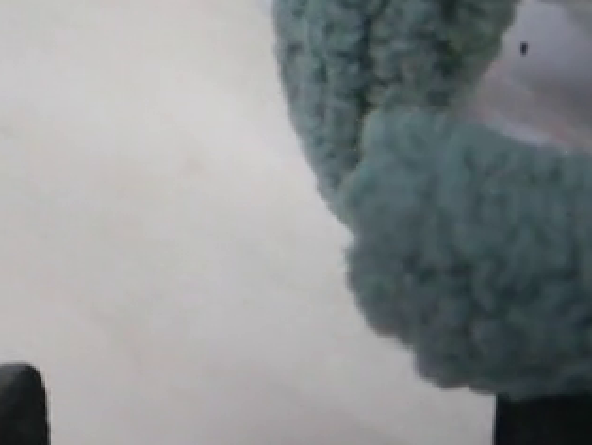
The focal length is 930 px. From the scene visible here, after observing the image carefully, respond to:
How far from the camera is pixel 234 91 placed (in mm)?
208

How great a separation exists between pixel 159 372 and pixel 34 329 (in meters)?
0.036

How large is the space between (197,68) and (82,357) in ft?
0.237

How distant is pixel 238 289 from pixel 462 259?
12.7 cm

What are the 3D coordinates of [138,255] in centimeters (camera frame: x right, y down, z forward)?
(-3.6, 0.8, 21.2)

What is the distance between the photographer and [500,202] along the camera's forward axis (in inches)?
3.11

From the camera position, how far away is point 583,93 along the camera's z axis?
178 mm

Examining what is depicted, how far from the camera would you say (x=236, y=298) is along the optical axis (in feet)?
0.665

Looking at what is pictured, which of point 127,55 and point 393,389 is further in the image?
point 127,55

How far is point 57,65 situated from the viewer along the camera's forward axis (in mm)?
226

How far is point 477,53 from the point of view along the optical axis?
11.9 cm

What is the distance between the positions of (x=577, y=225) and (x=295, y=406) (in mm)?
126

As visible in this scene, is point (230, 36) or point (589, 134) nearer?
point (589, 134)

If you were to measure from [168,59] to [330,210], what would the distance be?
54mm

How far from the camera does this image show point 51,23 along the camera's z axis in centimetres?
22.8

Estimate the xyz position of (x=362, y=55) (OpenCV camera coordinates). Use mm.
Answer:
(9, -22, 121)

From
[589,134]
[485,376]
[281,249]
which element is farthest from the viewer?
[281,249]

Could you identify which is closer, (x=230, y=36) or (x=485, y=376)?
(x=485, y=376)

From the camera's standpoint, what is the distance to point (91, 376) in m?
0.214

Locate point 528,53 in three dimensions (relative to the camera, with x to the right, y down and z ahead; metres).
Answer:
(0.045, -0.033, 0.183)

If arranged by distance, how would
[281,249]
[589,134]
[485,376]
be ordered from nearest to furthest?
1. [485,376]
2. [589,134]
3. [281,249]

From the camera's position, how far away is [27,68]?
23.0 centimetres
